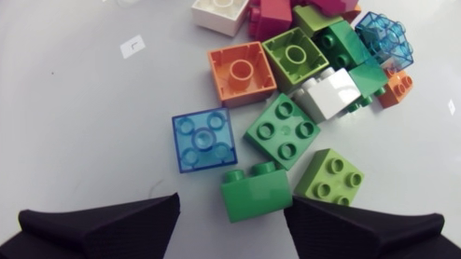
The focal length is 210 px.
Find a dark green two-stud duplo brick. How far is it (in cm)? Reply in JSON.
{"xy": [257, 190], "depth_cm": 9.8}
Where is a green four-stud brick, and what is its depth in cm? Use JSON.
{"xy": [282, 130], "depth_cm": 11.2}
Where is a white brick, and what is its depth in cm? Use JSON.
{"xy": [333, 93], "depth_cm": 10.3}
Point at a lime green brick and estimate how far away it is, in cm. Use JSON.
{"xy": [333, 175], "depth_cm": 11.2}
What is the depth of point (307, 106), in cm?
11.2
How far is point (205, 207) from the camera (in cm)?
12.5
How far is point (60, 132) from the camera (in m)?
0.126
